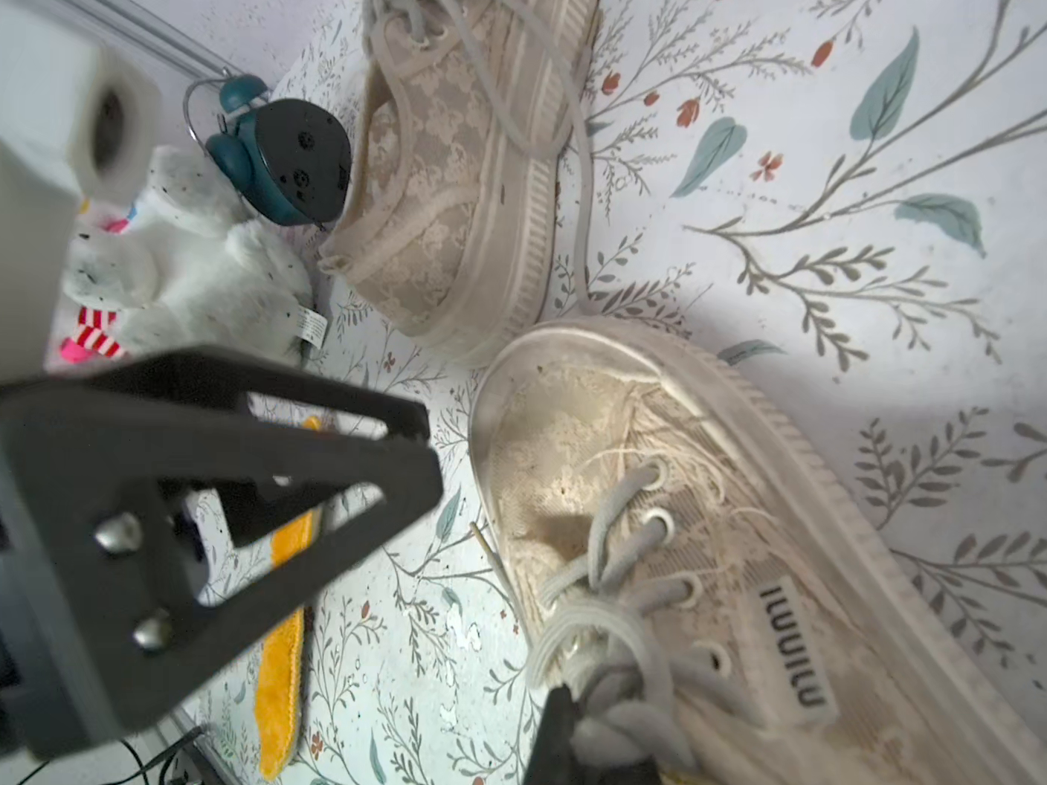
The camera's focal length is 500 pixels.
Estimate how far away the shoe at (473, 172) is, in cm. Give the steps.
Actual span ~ 9.0 cm
Opposite edges: (359, 151), (555, 187)
Apparent span = sqrt((555 - 359)**2 + (187 - 151)**2) = 199 px
Distance from the camera = focal length * actual span / apparent span = 500 * 9.0 / 199 = 22.6 cm
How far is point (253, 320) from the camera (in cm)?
39.8
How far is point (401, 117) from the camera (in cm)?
20.1
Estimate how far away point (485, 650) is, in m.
0.238
